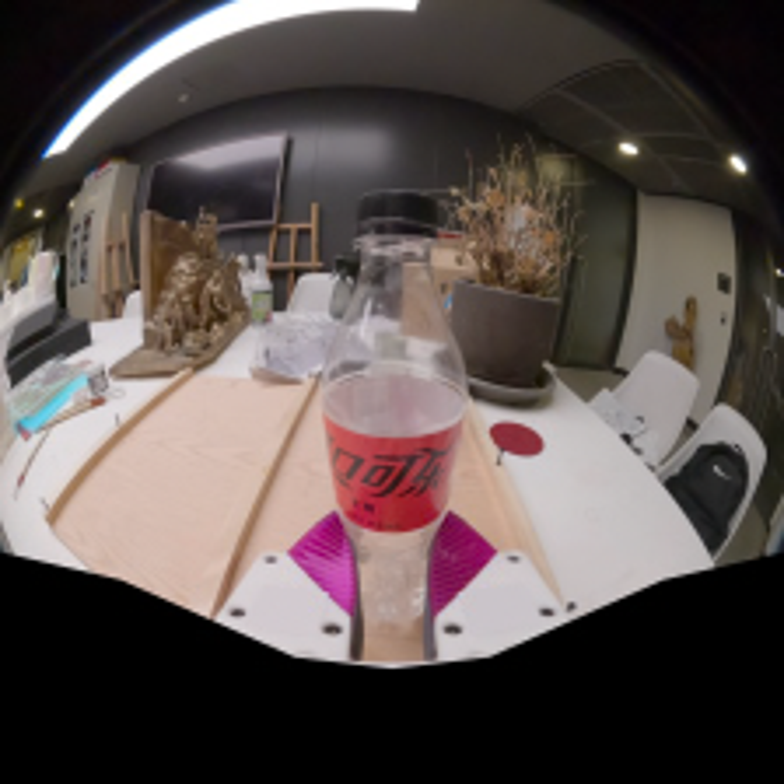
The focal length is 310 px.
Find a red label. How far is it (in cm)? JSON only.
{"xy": [397, 484], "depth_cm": 9.5}
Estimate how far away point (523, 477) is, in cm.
35.6
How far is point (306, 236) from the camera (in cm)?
221.9
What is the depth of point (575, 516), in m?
0.289
